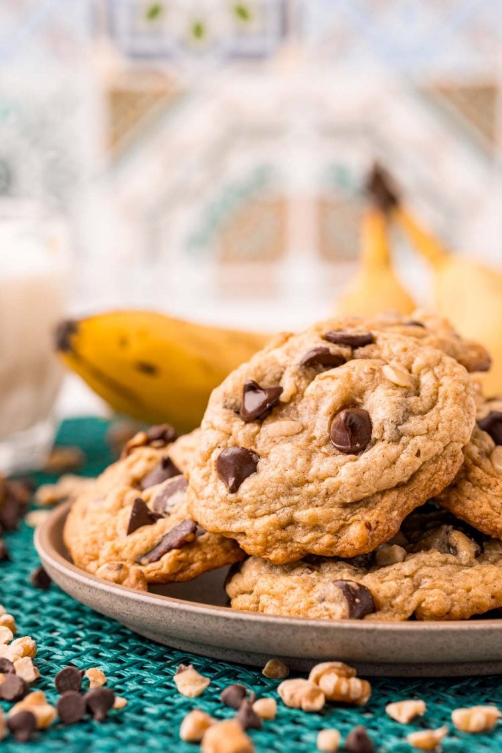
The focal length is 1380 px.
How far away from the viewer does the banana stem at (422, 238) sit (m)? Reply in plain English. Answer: Roughly 0.633 m.
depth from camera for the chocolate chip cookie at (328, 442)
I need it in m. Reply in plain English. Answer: About 0.351 m from the camera.
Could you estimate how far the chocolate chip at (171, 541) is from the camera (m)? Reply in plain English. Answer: About 0.356 m.
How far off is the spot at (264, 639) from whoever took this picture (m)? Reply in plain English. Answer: Roughly 0.324 m from the viewpoint.
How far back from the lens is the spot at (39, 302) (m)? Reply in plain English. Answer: Maybe 0.592 m.
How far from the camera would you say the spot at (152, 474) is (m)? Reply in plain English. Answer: Around 0.394 m.
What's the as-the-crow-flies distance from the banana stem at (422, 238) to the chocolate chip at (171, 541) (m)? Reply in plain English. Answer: Roughly 0.313 m in a straight line.
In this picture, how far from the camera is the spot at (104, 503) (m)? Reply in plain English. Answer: It's about 0.393 m away.
